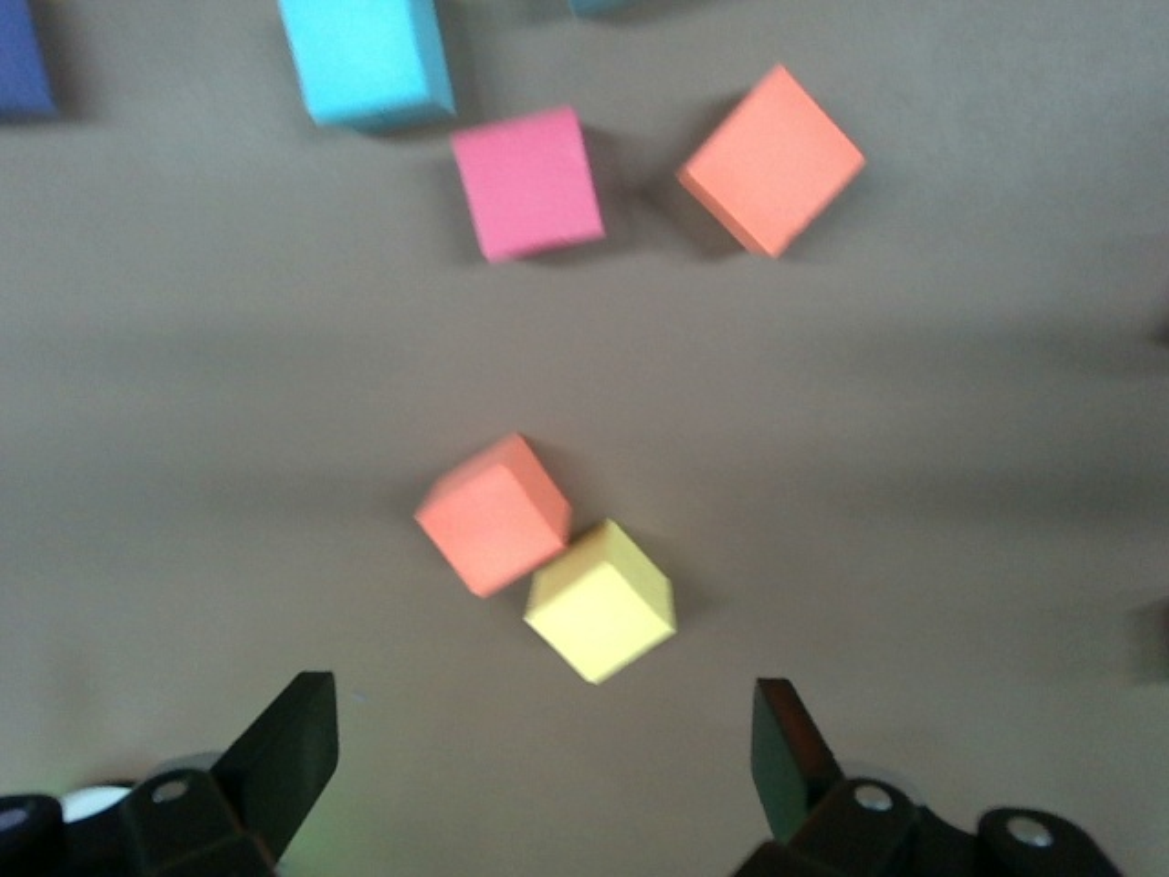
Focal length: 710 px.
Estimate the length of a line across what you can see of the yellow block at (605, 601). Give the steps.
Actual size ~ 8.3 cm
Edge pixels: (551, 646), (652, 564)
Apparent size = sqrt((652 - 551)**2 + (646 - 564)**2) = 130 px
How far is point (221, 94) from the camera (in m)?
0.388
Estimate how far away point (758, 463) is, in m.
0.445
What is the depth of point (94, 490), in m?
0.469
